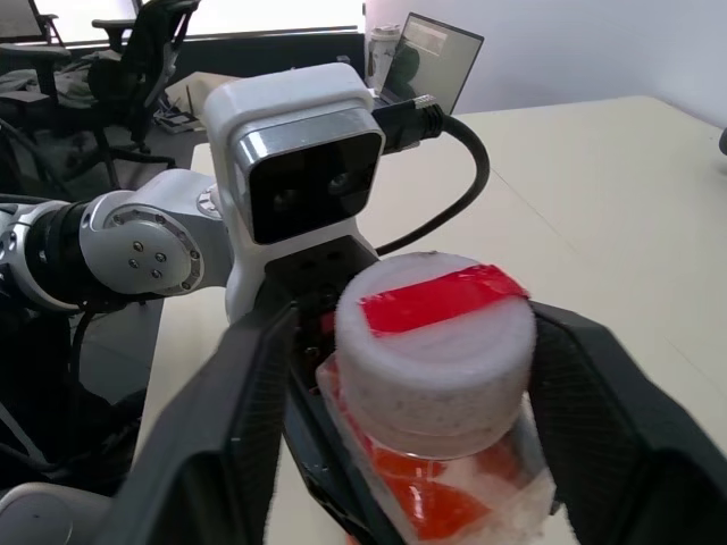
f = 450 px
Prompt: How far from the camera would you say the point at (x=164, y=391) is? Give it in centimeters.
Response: 32cm

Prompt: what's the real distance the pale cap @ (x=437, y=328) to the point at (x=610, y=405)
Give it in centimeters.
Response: 3cm

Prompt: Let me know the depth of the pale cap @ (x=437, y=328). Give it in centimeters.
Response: 9cm

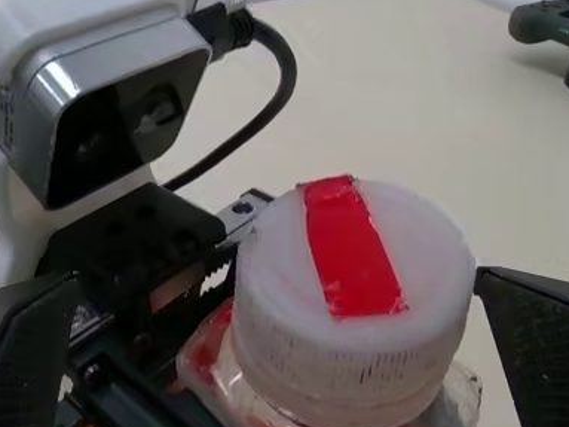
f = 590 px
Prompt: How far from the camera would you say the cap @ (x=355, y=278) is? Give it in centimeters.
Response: 10cm

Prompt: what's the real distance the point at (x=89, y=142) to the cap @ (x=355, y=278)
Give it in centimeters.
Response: 7cm

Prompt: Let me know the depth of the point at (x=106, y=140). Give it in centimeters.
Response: 13cm

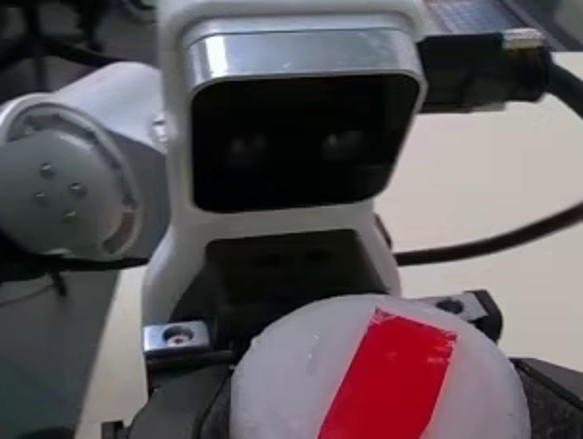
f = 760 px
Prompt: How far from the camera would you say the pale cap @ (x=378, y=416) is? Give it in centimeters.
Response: 8cm

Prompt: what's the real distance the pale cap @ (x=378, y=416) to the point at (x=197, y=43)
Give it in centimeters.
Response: 7cm

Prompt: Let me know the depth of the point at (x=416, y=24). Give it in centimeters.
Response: 13cm

